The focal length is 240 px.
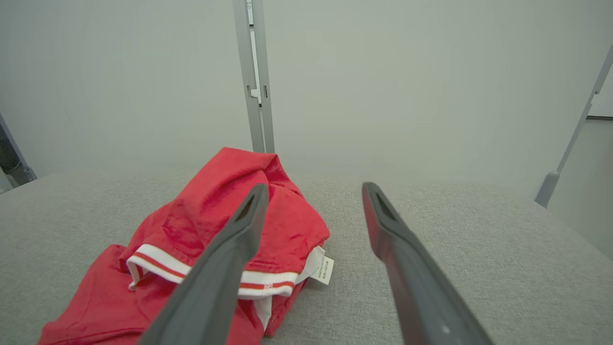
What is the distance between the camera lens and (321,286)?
0.237 metres

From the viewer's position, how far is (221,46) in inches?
26.68

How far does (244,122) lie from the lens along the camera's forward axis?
0.778 meters

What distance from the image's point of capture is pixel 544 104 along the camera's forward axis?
666 millimetres

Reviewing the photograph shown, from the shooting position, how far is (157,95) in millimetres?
757

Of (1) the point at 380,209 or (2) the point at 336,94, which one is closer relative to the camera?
(1) the point at 380,209

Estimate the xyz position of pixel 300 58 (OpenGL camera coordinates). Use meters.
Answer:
(-0.013, 0.329, -0.678)

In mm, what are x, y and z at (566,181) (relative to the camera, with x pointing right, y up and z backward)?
(900, -30, -762)

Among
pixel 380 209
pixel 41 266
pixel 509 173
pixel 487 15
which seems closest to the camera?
pixel 380 209

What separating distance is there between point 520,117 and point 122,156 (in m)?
1.359

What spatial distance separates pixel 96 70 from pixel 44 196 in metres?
0.518

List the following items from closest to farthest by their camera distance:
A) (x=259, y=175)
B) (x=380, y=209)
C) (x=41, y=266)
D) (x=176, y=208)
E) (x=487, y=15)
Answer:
(x=380, y=209)
(x=176, y=208)
(x=259, y=175)
(x=41, y=266)
(x=487, y=15)

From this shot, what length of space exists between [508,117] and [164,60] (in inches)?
41.89

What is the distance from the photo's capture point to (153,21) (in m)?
0.659

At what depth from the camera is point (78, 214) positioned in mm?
356

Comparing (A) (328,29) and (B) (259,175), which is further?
(A) (328,29)

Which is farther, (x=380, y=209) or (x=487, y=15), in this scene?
(x=487, y=15)

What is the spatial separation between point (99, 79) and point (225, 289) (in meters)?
0.995

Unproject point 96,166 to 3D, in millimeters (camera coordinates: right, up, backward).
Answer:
(-813, 25, -901)

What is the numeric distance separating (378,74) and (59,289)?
2.510 feet

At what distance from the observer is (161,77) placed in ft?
2.396

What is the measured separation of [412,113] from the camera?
71.6 cm

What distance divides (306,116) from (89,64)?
71.5 cm
